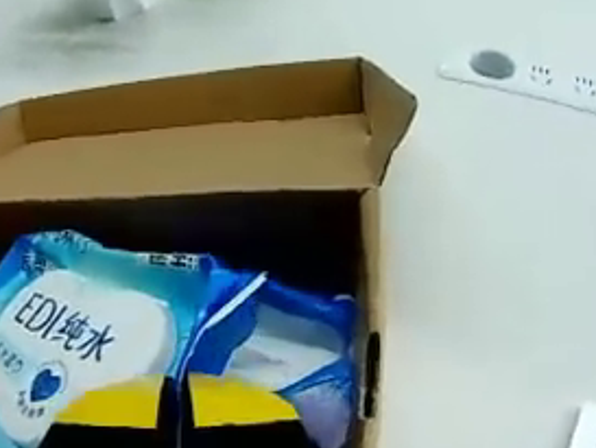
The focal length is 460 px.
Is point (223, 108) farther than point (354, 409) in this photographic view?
Yes

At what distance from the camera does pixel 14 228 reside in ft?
0.74

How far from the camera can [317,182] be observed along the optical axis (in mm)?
192

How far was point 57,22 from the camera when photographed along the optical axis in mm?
577

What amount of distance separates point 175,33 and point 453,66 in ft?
1.00

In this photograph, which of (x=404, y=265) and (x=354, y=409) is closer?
(x=354, y=409)

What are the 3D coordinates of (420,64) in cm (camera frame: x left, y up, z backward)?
(-11.0, 13.0, -36.9)

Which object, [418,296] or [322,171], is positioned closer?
[322,171]

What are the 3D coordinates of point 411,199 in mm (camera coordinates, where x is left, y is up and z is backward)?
(-73, 14, -288)

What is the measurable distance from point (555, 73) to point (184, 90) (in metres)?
0.31

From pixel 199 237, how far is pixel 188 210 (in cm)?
1.7

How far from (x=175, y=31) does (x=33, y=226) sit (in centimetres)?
33.8

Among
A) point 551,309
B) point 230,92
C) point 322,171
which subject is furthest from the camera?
point 230,92

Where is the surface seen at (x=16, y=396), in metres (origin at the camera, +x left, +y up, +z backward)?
(0.105, -0.072, -0.148)

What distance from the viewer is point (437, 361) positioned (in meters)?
0.22

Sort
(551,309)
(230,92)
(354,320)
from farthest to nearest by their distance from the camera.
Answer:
1. (230,92)
2. (551,309)
3. (354,320)

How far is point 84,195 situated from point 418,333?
0.18 m

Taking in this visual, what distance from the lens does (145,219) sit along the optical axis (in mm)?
209

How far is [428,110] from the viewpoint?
0.33 m

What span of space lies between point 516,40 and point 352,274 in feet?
1.02

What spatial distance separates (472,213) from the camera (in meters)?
0.27

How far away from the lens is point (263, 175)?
8.19 inches

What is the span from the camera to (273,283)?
191 mm
